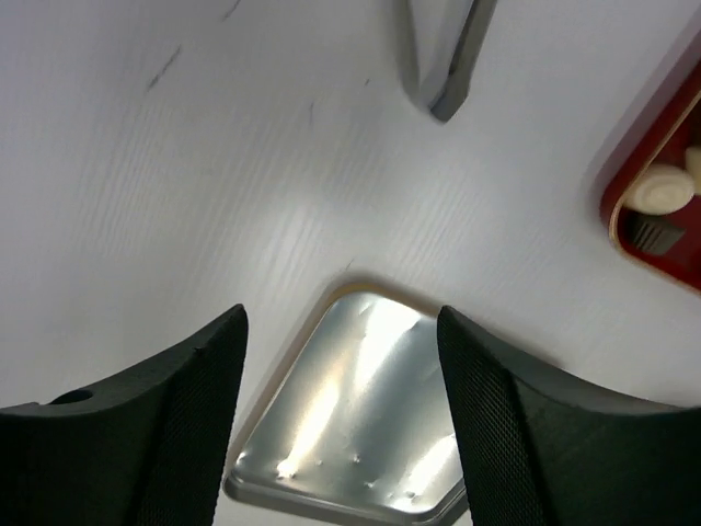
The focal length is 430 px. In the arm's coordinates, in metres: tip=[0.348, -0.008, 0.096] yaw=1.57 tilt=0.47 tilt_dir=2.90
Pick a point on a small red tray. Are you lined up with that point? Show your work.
Small red tray: at (665, 141)
Going straight down, the gripper lands at: (323, 235)
Gap right in the image ≈ 0.164 m
Gap up in the image ≈ 0.049 m
Image right, in the arm's axes = (cos(yaw), sin(yaw)) = (cos(1.57), sin(1.57)) = (0.001, 1.000)
Image up, in the arm's axes = (-sin(yaw), cos(yaw)) = (-1.000, 0.001)
Move = gap right · image right + gap up · image up = 0.164 · (0.001, 1.000) + 0.049 · (-1.000, 0.001) = (-0.049, 0.164) m
Target = tip + move = (0.348, -0.008) + (-0.049, 0.164) = (0.299, 0.156) m
Distance to move = √((-0.049)² + 0.164²) = 0.171 m
Lined up (within 0.02 m)? 0.171 ≥ 0.02, so no
